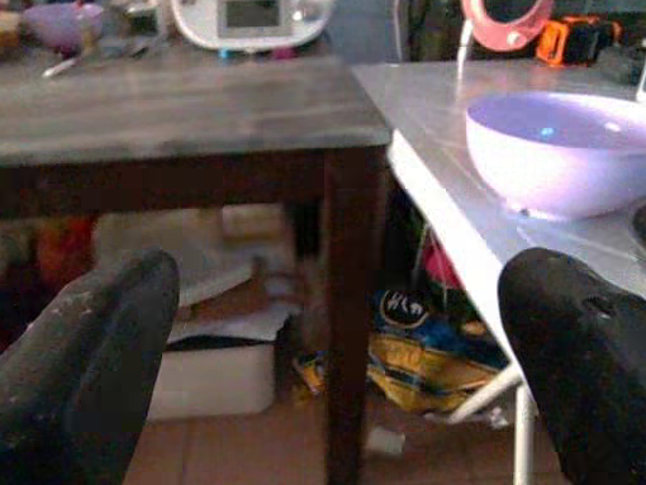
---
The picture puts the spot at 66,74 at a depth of 773mm.
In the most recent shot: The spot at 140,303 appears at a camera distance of 80mm.
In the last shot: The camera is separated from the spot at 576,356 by 76mm.
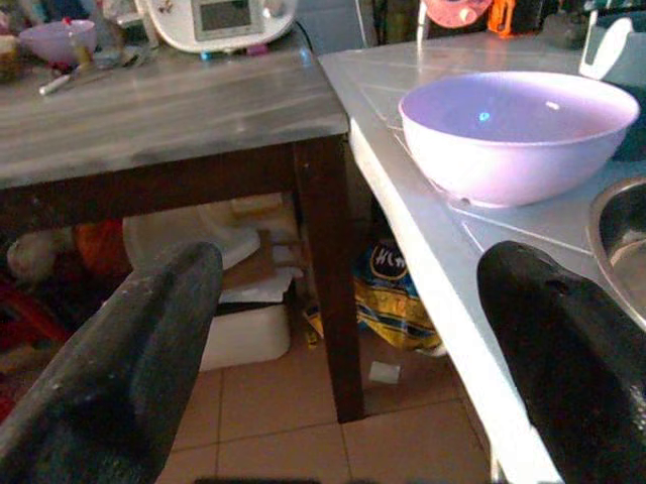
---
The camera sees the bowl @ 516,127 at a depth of 306mm.
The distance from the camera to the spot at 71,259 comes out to 1083mm.
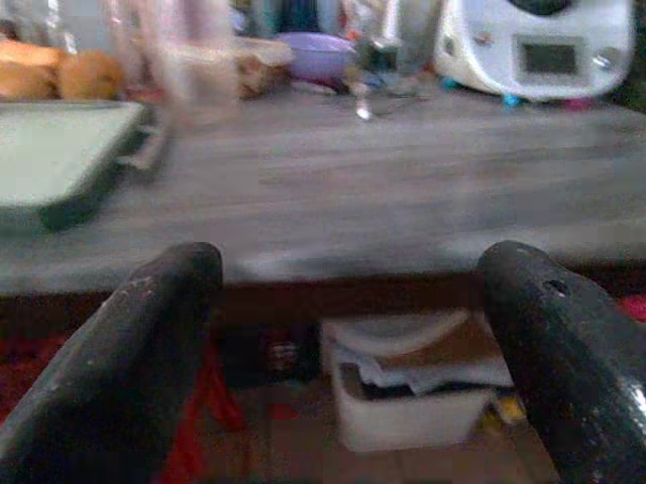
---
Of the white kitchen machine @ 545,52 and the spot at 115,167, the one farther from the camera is the white kitchen machine @ 545,52.
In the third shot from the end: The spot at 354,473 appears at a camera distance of 917mm.
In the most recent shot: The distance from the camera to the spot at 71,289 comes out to 255mm.
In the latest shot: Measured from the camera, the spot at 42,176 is 301mm away.
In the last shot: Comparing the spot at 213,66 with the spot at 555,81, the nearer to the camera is the spot at 213,66.
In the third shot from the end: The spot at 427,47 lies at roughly 1013mm from the camera.
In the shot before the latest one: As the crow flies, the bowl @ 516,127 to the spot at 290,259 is 711mm.
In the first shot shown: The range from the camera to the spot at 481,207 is 383mm.
